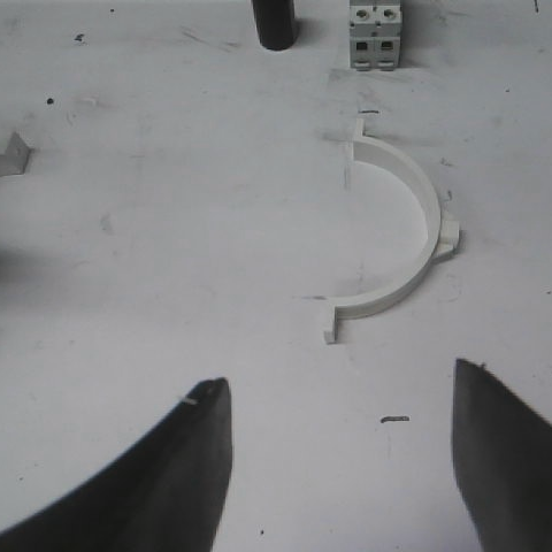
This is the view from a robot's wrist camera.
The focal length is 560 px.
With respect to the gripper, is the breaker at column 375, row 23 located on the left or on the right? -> Right.
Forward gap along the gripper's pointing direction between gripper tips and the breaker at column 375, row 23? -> About 321 millimetres.
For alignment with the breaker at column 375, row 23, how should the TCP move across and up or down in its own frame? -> 22 millimetres right, 87 millimetres up.
